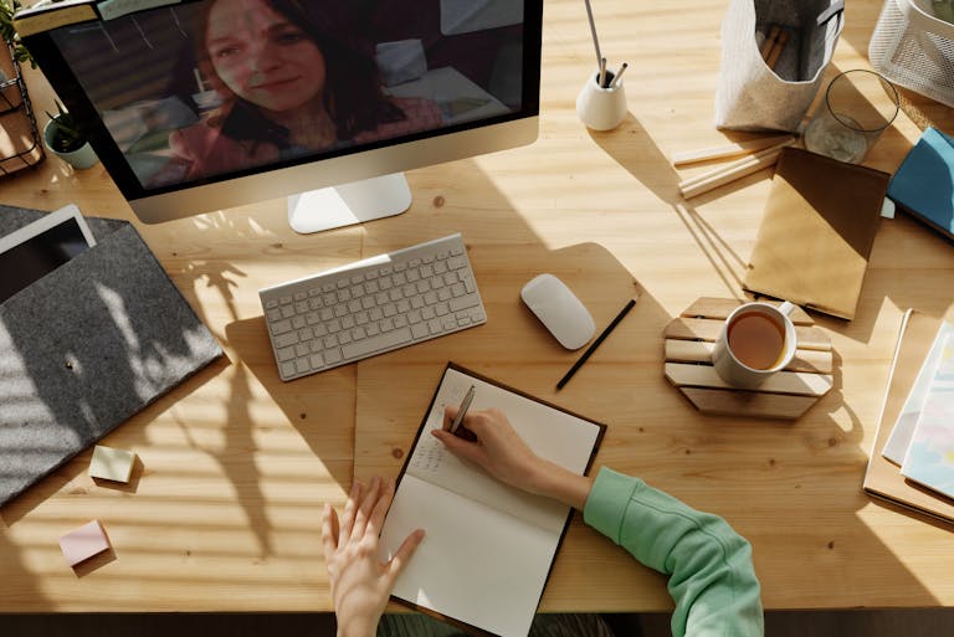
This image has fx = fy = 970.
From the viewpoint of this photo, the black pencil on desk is 4.2 feet away.
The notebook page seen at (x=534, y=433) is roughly 0.5 feet across.
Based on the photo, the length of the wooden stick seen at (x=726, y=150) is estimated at 0.6 feet.
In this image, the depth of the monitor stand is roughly 4.5 feet.
